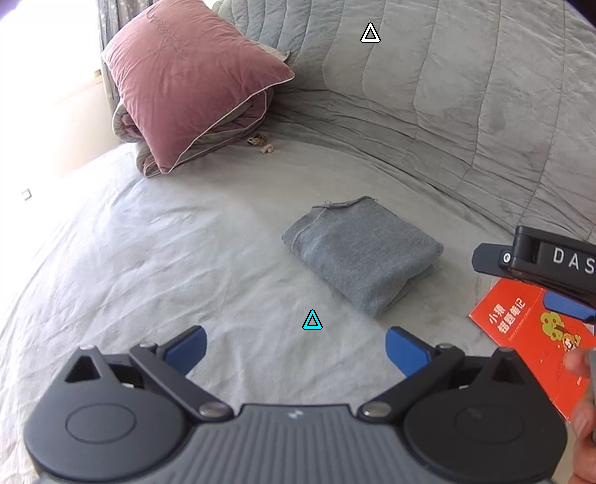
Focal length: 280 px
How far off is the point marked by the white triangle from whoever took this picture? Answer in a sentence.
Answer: I'd estimate 45.4 cm.
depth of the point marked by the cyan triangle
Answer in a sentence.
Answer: The depth is 35.8 cm.
